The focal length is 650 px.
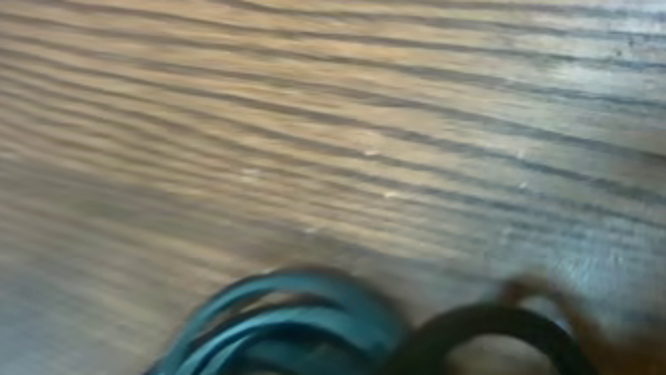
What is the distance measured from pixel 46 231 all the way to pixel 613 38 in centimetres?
15.1

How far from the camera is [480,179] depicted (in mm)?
122

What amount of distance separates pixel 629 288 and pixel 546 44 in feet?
0.15

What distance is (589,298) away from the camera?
11.2 centimetres

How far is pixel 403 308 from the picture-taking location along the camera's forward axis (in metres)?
0.13

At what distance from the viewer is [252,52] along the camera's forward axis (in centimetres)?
14.7

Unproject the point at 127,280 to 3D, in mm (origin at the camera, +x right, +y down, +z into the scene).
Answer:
(-53, 24, 166)

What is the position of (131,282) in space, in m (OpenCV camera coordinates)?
(-0.051, 0.025, 0.165)

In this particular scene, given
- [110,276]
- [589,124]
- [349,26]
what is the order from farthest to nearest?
[110,276], [349,26], [589,124]

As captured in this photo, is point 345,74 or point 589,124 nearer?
point 589,124

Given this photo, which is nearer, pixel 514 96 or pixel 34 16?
pixel 514 96

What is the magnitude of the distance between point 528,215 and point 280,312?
0.06 meters

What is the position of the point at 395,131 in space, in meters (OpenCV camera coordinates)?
(0.013, -0.011, 0.130)

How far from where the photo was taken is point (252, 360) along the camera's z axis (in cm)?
14.6

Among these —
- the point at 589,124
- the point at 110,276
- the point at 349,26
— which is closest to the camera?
the point at 589,124

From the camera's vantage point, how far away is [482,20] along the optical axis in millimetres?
122

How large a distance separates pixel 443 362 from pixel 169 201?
0.08 metres

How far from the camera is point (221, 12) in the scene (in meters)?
0.15

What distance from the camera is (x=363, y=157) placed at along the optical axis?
0.438 ft

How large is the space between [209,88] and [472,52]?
63 millimetres

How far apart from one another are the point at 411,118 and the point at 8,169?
0.409 ft

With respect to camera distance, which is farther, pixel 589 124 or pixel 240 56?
pixel 240 56

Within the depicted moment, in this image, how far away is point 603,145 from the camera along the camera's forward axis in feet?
0.36
